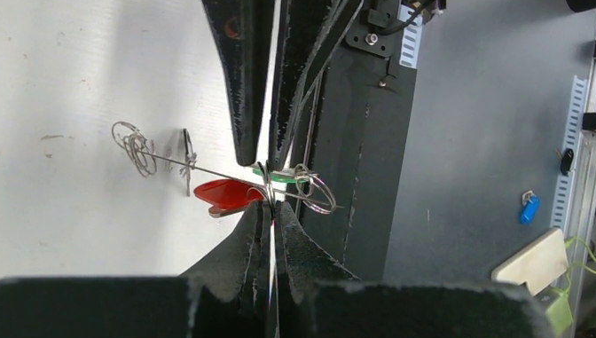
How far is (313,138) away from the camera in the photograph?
17.46 inches

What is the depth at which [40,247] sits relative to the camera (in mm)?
325

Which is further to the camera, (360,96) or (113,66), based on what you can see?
(360,96)

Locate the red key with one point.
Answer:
(227,195)

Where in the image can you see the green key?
[279,176]

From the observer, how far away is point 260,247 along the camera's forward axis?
9.7cm

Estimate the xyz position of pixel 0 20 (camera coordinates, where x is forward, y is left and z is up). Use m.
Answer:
(0.298, 0.245, 0.122)

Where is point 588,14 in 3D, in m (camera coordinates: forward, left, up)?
(0.662, -0.486, 0.259)

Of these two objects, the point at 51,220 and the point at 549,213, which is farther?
the point at 549,213

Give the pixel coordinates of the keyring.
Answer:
[137, 150]

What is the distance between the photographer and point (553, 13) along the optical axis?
622 mm

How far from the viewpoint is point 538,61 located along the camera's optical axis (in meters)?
0.614

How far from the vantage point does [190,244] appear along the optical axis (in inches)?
15.22

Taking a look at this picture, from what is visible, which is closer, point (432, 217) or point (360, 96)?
point (360, 96)

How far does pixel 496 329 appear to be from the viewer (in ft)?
0.105

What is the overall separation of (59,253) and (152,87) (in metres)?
0.172

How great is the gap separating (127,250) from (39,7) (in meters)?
0.228

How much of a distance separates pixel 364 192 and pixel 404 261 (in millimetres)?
117

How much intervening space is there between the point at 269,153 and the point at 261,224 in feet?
0.108

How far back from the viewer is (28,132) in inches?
12.38
